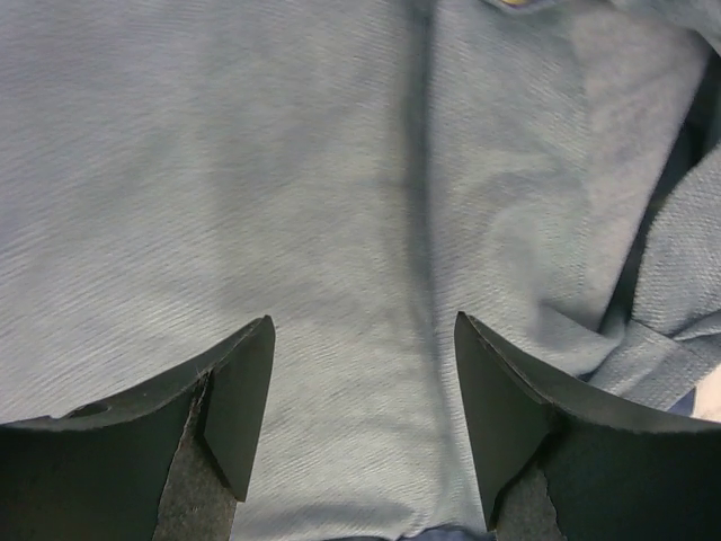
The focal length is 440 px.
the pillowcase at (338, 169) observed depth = 217 millimetres
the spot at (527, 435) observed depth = 84 millimetres
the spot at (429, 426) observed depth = 272 millimetres
